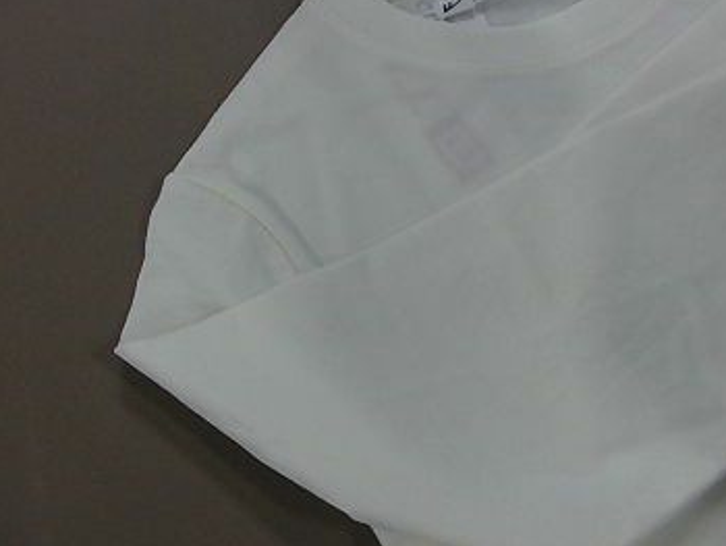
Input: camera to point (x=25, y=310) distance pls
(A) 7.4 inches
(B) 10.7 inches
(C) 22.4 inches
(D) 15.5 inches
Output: (D) 15.5 inches
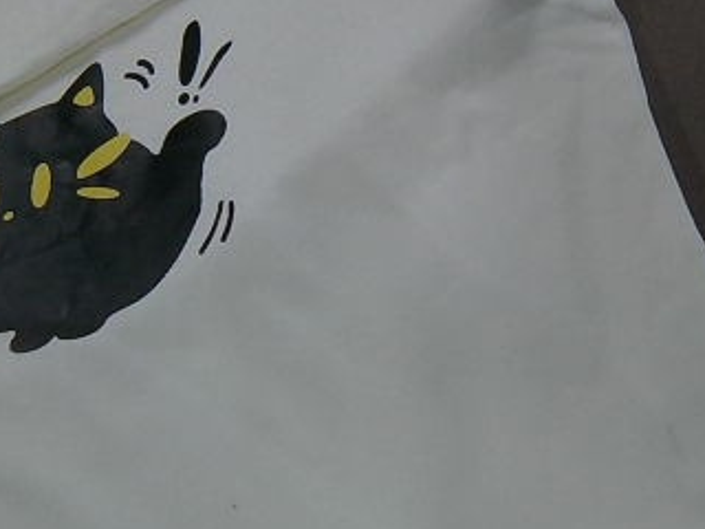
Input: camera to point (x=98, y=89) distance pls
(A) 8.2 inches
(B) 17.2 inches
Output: (B) 17.2 inches
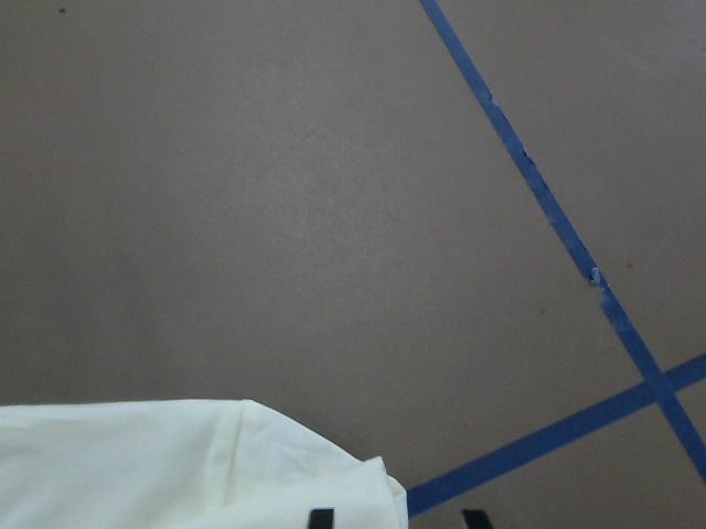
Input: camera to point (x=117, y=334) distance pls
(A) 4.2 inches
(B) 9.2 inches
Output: (B) 9.2 inches
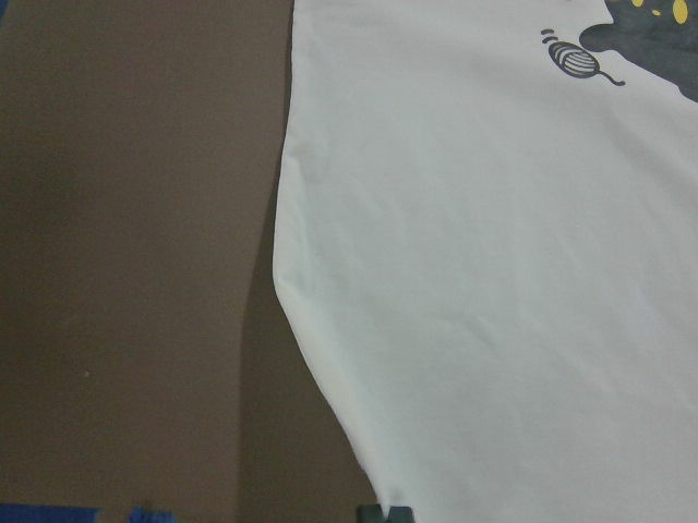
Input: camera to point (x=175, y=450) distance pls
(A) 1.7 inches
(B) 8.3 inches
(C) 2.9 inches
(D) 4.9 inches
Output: (B) 8.3 inches
